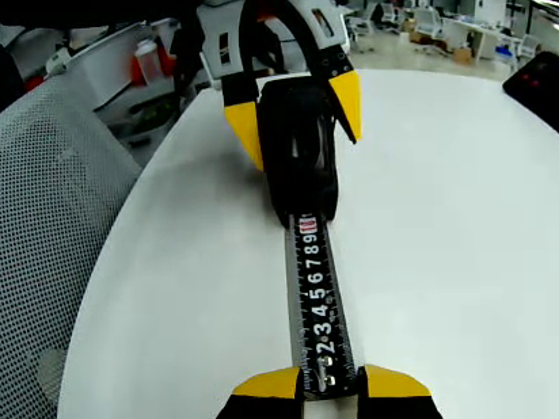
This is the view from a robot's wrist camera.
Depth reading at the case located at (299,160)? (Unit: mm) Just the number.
173
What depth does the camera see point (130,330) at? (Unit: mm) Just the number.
153
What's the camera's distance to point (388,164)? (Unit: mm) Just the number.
236
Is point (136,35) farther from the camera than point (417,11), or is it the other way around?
point (417,11)
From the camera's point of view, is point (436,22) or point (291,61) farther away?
point (436,22)
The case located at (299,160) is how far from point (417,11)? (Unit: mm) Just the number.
4380
